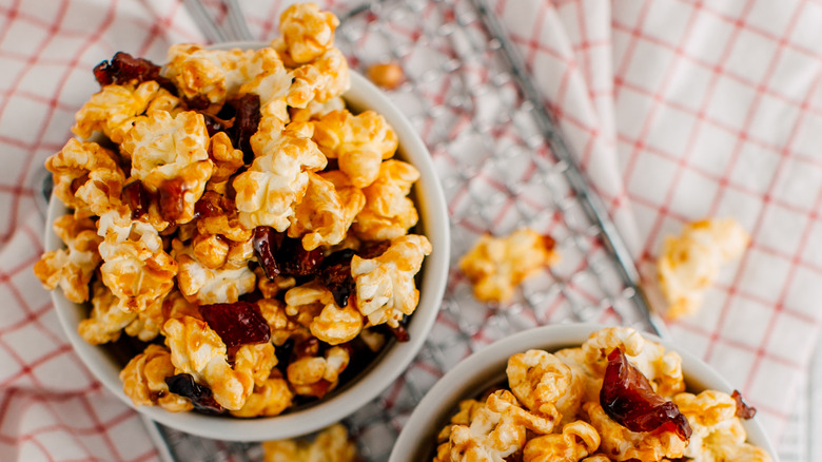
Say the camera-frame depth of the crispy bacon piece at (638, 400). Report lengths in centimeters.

25.3 centimeters

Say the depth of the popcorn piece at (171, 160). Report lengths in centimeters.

25.7 centimeters

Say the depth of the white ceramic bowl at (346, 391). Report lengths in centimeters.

28.9 centimeters

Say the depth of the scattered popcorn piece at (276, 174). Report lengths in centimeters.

25.1 centimeters

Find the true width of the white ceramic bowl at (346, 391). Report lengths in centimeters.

10.2 centimeters

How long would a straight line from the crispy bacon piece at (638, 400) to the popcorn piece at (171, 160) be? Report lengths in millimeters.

124 millimeters

